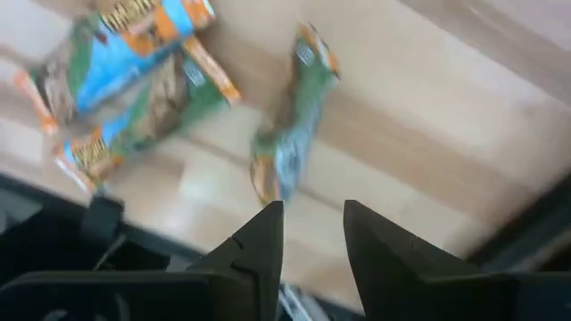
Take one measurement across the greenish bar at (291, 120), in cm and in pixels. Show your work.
True size ≈ 10.5 cm
Opposite edges: (260, 201), (323, 40)
Size in the image = sqrt((323 - 260)^2 + (201 - 40)^2) = 173 px
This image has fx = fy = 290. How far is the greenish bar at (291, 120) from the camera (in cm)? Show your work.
Distance = focal length * true size / size in the image = 290 * 10.5 / 173 = 17.6 cm
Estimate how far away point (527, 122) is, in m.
0.176
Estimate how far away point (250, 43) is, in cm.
16.4
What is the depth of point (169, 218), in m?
0.235
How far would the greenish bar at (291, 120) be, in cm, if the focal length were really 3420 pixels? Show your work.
Distance = focal length * true size / size in the image = 3420 * 10.5 / 173 = 207.6 cm
